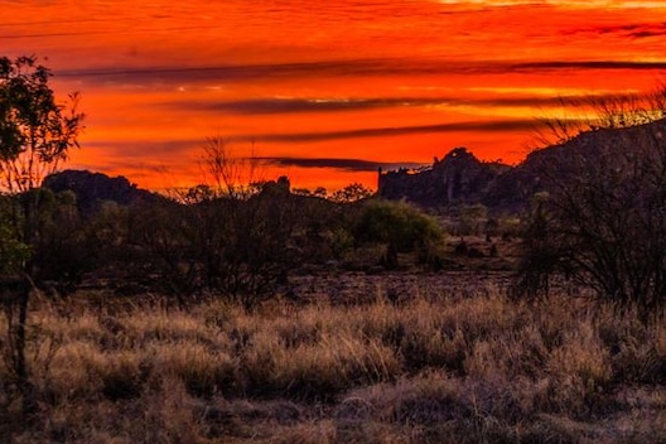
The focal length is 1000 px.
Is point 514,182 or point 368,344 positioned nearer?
point 368,344

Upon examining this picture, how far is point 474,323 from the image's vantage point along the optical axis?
1573cm

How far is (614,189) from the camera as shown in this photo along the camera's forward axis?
17470 mm

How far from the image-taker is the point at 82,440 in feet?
33.0

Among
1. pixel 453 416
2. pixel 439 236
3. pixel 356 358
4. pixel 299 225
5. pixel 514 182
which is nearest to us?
pixel 453 416

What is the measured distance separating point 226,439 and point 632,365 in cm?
558

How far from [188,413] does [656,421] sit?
4.83 metres

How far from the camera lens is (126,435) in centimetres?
1013

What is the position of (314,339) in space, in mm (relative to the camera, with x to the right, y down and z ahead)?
(-277, 1822, 15673)

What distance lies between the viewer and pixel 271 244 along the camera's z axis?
23851mm

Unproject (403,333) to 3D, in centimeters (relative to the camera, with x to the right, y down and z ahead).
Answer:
(109, 173, 1560)

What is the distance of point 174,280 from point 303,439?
14.4 m

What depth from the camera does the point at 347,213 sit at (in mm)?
45018

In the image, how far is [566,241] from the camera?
18.1 meters

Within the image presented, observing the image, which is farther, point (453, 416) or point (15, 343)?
point (15, 343)

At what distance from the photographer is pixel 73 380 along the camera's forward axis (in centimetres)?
1255

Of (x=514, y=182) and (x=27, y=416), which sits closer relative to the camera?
(x=27, y=416)

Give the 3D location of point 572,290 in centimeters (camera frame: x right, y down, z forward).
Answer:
(450, 130, 1873)

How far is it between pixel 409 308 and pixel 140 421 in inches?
324

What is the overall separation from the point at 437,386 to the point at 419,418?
960 millimetres

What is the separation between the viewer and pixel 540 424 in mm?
10180

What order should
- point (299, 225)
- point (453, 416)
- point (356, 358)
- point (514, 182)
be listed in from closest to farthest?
point (453, 416)
point (356, 358)
point (514, 182)
point (299, 225)

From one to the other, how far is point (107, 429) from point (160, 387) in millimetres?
2002
